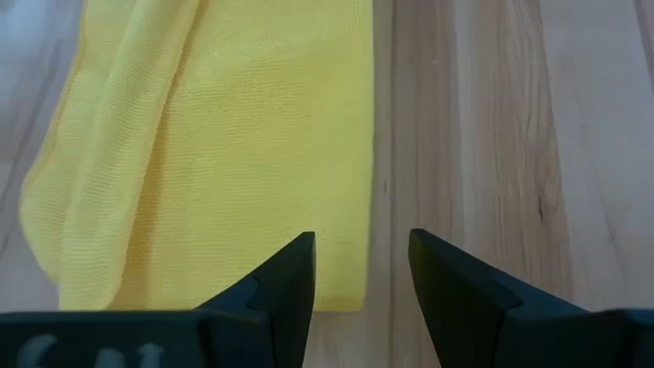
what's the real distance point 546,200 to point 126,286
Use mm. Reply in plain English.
The direct distance between point 546,200 and point 126,286 works out to 205 millimetres.
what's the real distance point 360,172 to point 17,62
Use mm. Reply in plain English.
The direct distance between point 360,172 and point 17,62 works out to 253 millimetres.
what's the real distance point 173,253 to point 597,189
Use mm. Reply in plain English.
The direct distance between point 173,253 and point 597,189 works out to 202 millimetres.
